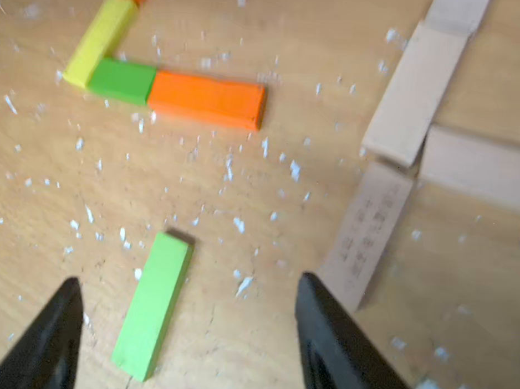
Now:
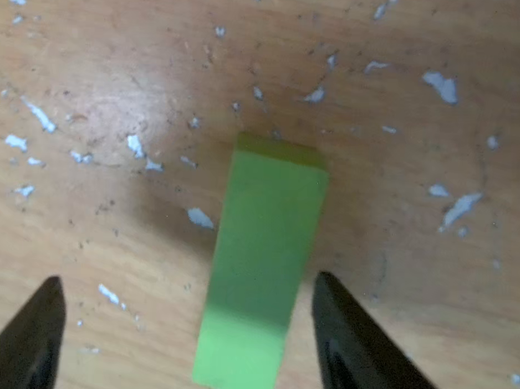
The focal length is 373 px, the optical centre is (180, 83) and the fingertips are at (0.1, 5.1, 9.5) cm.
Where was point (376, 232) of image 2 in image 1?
[211, 292]
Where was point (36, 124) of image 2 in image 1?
[85, 217]
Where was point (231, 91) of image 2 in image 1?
[165, 214]
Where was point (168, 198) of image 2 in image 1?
[128, 262]
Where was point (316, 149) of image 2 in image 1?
[192, 245]
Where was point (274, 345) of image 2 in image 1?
[151, 343]
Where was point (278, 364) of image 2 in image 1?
[151, 357]
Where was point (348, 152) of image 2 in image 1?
[204, 249]
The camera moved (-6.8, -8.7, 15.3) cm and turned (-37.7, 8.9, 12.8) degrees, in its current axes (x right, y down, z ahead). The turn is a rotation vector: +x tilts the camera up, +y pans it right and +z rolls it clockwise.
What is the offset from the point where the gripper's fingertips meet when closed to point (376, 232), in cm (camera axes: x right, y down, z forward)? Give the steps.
In image 1: (211, 292)
Lens distortion: small
With the camera's turn undone = (211, 292) rotated by (37.7, -8.9, -12.8) degrees = (165, 25)
Disparity in x = 165 − 376 = -211 px
Pixels from centre = 165 − 180 = -15 px
Depth = (focal length × move right − pixels from centre × move ahead) ÷ disparity = (373 × (-6.8) − (-15) × 15.3) ÷ (-211) = (-2536.4 − (-229.5)) ÷ (-211) = -2306.9 ÷ (-211) = 10.9 cm
Right of the camera ≈ 5.7 cm
Down from the camera ≈ 4.1 cm
Offset = (right, down, depth) − fingertips = (5.7, 4.1, 10.9) − (0.1, 5.1, 9.5) = (5.6, -1.0, 1.4) cm
Between the fingers? no
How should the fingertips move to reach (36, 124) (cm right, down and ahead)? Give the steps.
In image 1: (85, 217)
Lens distortion: small, but non-square pixels can throw off triangulation
Depth by eye ≈ 12.2 cm
Right of the camera = (x − centre x) × depth ÷ focal length = (36 − 180) × 12.2 ÷ 373 = -4.7 cm
Down from the camera = (y − centre y) × depth ÷ focal length = (124 − 83) × 12.2 ÷ 373 = 1.3 cm
Offset = (right, down, depth) − fingertips = (-4.7, 1.3, 12.2) − (0.1, 5.1, 9.5) = (-4.8, -3.8, 2.7) cm
Between the fingers? no
